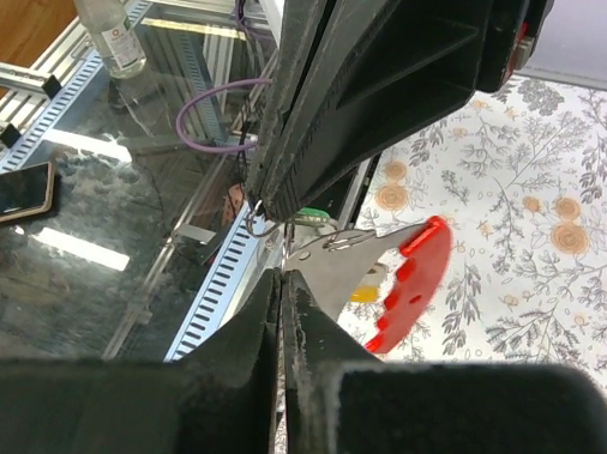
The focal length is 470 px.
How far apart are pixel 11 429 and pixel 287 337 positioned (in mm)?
66

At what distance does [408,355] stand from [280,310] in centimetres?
40.6

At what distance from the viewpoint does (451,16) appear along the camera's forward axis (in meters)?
0.135

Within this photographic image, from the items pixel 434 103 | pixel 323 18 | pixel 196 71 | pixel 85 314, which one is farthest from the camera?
pixel 196 71

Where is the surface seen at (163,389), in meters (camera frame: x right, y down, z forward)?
(-0.010, 0.012, 0.033)

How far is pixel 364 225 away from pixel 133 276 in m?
0.280

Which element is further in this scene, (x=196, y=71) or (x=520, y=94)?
(x=196, y=71)

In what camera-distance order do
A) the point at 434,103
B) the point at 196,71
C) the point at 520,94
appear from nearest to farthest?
the point at 434,103 < the point at 520,94 < the point at 196,71

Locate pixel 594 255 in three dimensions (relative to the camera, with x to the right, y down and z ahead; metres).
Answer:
(0.318, 0.031, 0.522)

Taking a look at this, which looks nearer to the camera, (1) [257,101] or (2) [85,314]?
(2) [85,314]

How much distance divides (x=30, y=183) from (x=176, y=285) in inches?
10.49

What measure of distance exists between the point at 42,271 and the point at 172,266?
6.49 inches

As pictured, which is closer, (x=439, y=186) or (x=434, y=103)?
(x=434, y=103)

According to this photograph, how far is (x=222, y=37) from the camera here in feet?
2.482

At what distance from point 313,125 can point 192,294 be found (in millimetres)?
446

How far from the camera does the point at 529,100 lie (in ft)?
2.099

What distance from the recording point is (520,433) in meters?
0.032

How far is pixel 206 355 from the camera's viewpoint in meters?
0.082

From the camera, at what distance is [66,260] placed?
56.8 centimetres

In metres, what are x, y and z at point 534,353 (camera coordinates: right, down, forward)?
(0.230, 0.127, 0.475)

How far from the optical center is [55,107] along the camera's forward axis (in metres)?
0.705

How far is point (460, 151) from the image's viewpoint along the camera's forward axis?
605 mm

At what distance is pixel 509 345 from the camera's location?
481 mm
